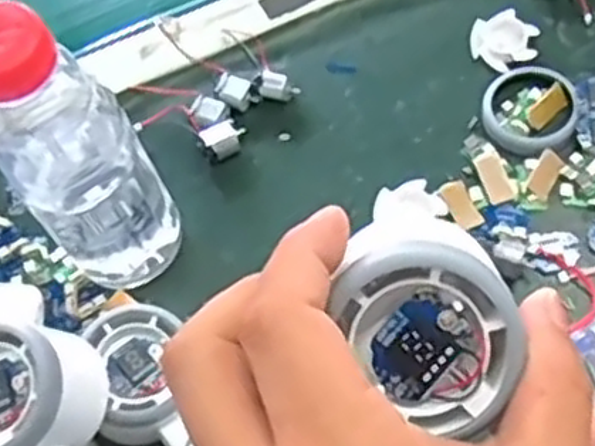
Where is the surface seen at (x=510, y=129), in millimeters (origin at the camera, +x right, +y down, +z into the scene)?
(127, -55, 531)

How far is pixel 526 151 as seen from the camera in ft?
1.721

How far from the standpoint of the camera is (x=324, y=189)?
54.7 centimetres

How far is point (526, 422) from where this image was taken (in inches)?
9.55

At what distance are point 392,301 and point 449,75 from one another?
1.078 ft

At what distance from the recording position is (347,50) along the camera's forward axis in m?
0.577

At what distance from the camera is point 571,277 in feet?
1.602

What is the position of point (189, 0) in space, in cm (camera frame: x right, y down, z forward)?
(-7.6, -15.6, 63.0)

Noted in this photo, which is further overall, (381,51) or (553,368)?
(381,51)

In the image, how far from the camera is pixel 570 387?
0.820ft

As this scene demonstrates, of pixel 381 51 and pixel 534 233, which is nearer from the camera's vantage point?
pixel 534 233

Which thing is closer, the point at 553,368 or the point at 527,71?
the point at 553,368

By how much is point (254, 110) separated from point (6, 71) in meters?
0.219

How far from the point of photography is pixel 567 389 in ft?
0.817

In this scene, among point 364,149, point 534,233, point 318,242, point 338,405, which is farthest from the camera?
point 364,149

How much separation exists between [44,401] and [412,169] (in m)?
0.249

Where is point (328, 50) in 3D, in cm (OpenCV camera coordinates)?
(2.0, -11.1, 57.7)

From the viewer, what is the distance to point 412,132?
54.7 cm

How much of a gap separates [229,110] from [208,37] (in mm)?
65

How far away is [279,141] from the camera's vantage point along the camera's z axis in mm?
563

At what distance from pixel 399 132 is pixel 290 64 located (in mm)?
85

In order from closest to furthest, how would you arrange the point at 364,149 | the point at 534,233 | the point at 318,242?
the point at 318,242, the point at 534,233, the point at 364,149

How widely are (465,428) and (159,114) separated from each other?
36.0cm
